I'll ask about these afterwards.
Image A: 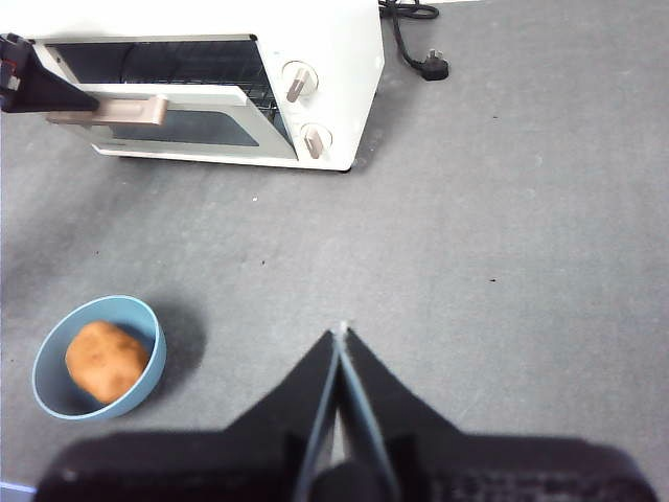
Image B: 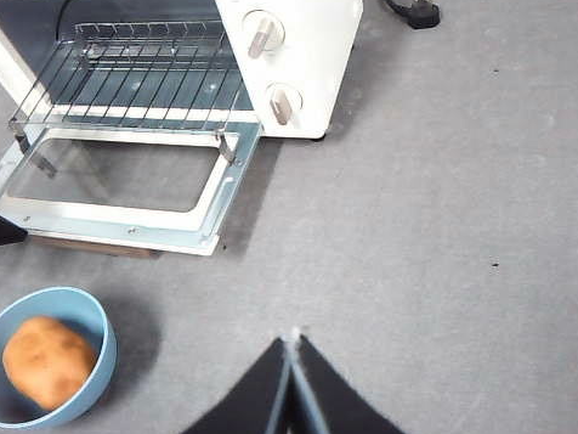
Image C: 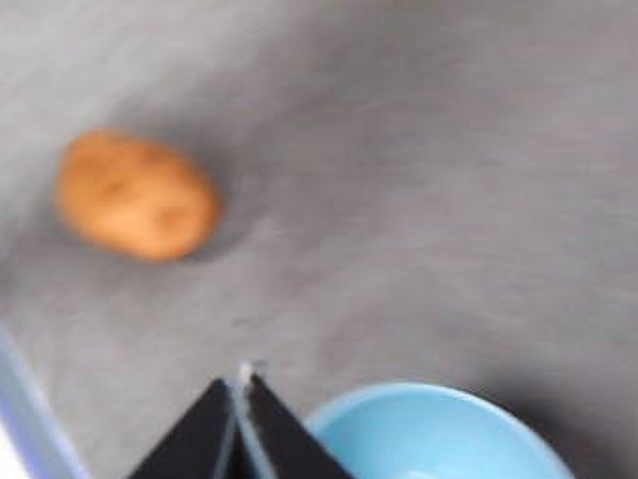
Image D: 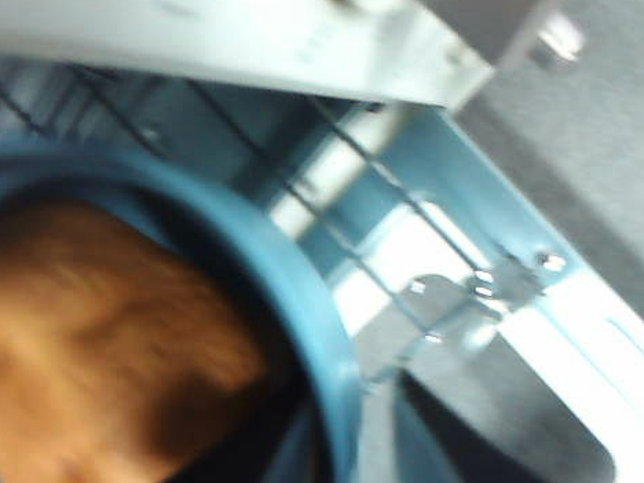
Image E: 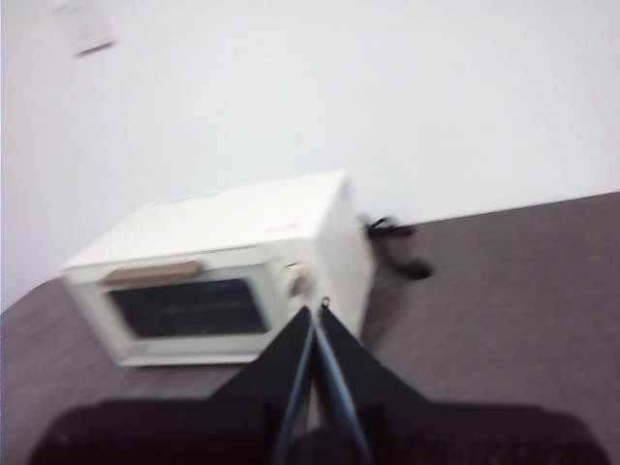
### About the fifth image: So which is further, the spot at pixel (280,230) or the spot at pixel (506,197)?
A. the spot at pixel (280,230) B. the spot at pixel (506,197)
B. the spot at pixel (506,197)

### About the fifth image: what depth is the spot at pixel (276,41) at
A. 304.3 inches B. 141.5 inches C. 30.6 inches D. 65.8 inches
C. 30.6 inches

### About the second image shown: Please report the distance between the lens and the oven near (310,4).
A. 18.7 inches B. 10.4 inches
A. 18.7 inches

